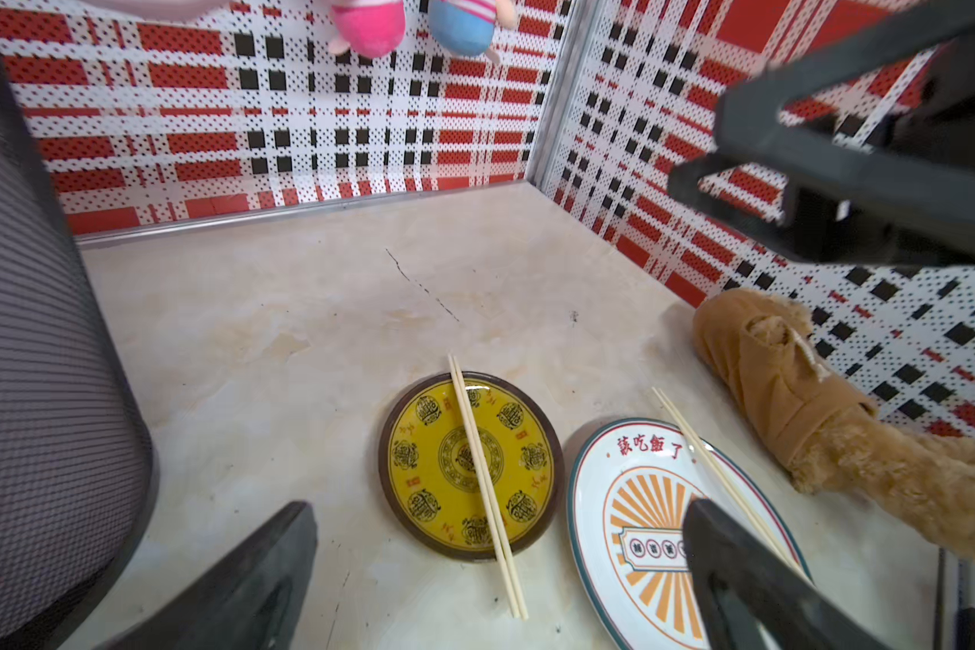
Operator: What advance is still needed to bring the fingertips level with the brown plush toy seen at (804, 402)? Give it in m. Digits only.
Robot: 0.225
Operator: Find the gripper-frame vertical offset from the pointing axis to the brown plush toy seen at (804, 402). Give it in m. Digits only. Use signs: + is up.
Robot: -0.158
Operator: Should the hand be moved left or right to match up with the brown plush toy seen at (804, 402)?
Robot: right
